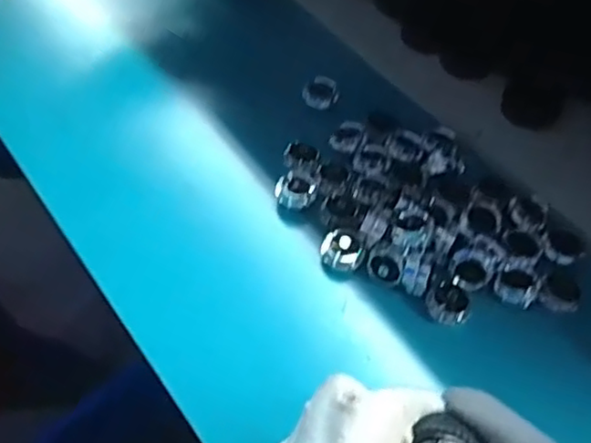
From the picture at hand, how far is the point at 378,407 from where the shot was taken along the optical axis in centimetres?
24.9

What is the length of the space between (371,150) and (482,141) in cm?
7.7

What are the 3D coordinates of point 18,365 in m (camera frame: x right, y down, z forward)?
(-0.381, 0.197, 0.881)

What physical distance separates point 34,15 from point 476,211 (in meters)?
0.393

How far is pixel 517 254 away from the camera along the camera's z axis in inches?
15.14

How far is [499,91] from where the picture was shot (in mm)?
462

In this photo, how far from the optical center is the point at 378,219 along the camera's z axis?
0.390 meters

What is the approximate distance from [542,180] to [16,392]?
76.1 centimetres

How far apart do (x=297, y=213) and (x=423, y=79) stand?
0.482ft

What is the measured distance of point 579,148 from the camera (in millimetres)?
429

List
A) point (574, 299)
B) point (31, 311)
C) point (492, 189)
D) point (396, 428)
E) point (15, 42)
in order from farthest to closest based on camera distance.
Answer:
point (31, 311)
point (15, 42)
point (492, 189)
point (574, 299)
point (396, 428)

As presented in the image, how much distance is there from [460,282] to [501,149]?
0.374 ft

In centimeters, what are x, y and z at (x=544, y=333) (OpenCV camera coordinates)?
(14.4, 6.5, 38.1)

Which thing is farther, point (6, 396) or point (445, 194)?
point (6, 396)

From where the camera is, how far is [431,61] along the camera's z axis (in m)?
0.482

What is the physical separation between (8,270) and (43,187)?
0.472m

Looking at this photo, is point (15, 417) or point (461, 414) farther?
point (15, 417)

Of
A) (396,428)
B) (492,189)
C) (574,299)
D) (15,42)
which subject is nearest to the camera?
(396,428)

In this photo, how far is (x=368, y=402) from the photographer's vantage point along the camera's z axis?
0.818 feet

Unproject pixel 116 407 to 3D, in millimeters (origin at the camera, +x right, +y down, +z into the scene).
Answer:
(-189, 196, 678)

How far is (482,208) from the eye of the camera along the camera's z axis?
15.81 inches

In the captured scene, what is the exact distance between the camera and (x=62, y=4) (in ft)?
1.814

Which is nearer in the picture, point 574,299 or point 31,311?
point 574,299
